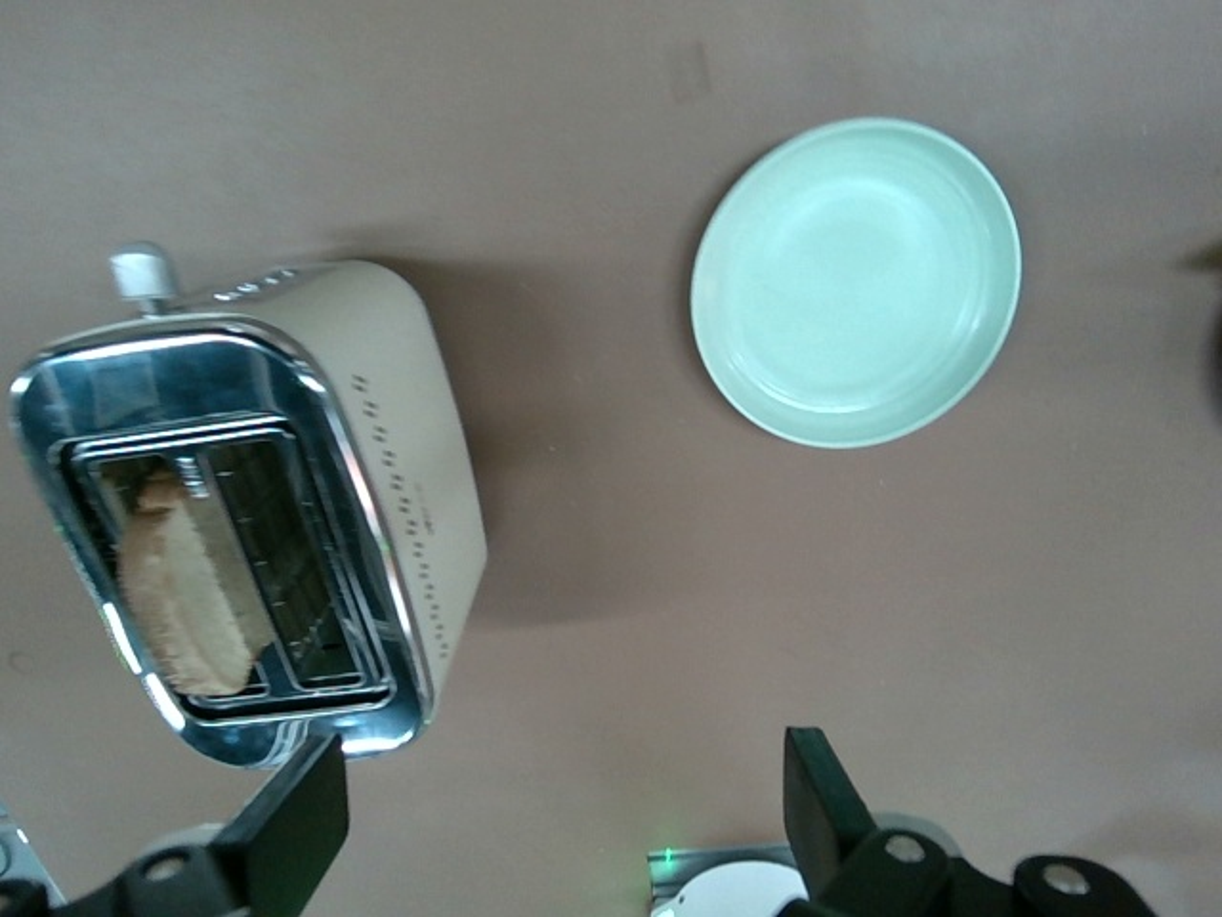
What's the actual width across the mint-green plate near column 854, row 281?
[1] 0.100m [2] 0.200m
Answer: [2]
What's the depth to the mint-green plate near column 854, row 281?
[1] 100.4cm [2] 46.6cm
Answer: [2]
